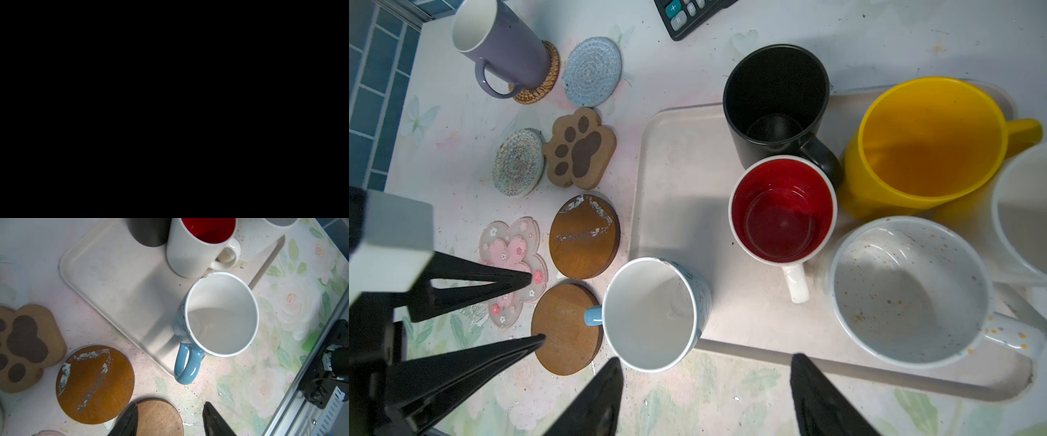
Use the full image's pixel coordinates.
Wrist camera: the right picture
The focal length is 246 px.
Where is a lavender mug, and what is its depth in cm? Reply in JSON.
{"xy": [500, 41], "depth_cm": 33.2}
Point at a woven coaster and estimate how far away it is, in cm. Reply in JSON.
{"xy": [549, 79], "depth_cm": 40.3}
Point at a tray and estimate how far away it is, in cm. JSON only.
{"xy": [681, 170], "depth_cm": 31.8}
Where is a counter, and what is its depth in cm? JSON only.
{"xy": [462, 124], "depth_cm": 45.8}
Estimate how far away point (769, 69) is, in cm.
22.3
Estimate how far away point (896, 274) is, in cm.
23.6
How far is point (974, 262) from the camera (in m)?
0.15
